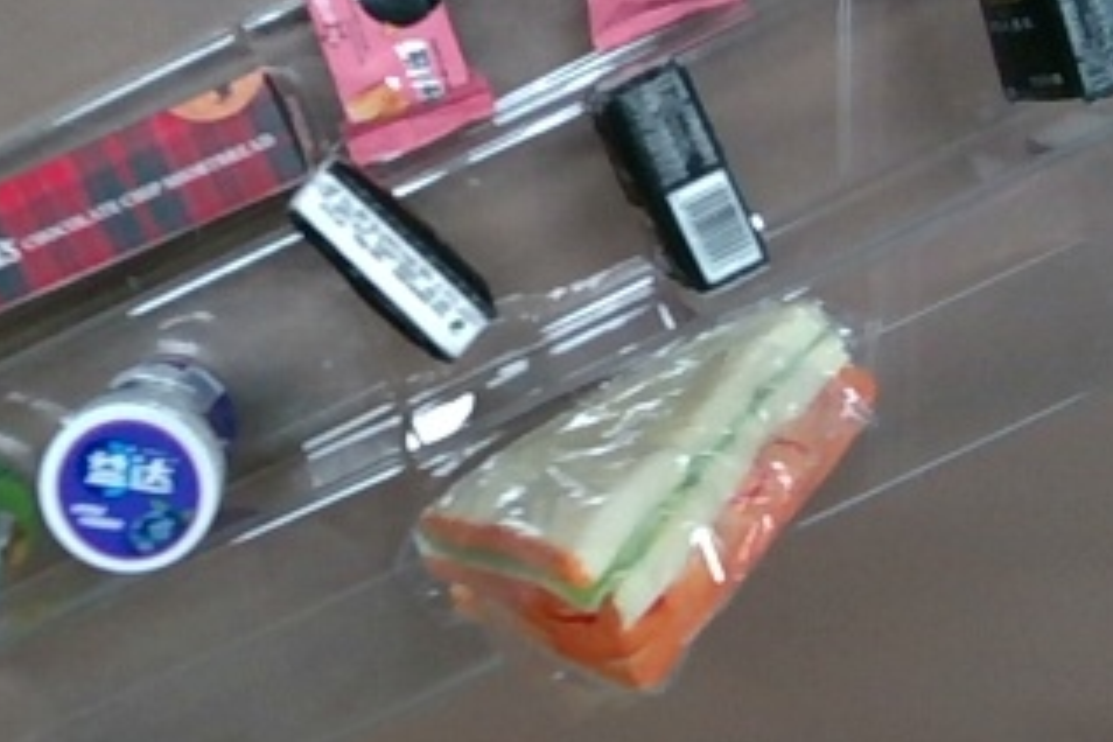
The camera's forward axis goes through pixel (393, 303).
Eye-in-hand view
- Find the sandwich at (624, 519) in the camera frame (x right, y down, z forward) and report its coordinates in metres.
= (0.058, 0.054, 0.340)
